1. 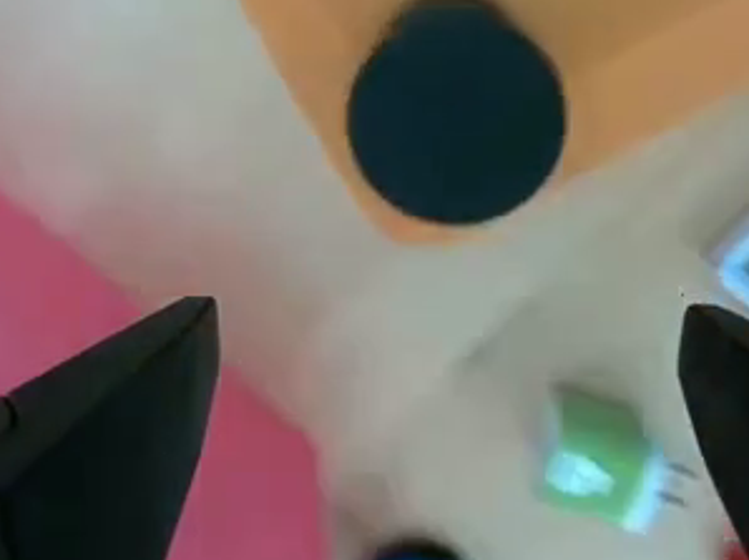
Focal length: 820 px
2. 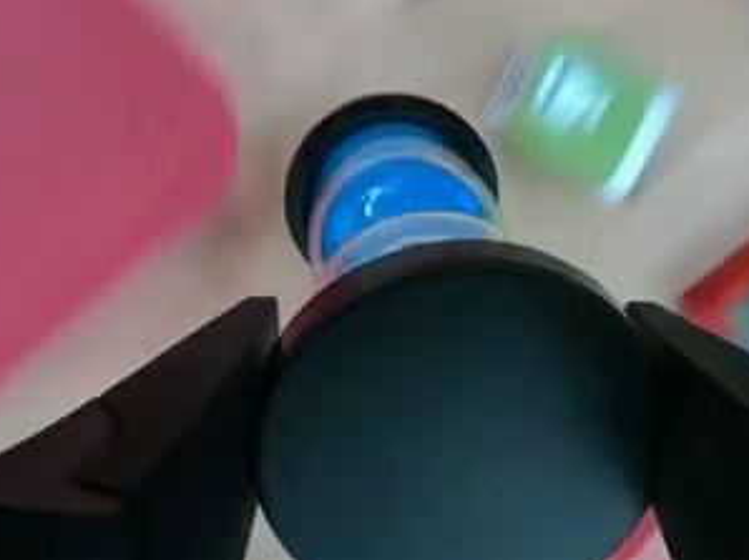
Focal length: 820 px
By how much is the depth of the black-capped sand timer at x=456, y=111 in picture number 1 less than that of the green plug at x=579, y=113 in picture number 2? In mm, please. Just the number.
37
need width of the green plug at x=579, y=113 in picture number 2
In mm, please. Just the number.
34
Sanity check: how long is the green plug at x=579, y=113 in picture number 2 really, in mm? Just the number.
48
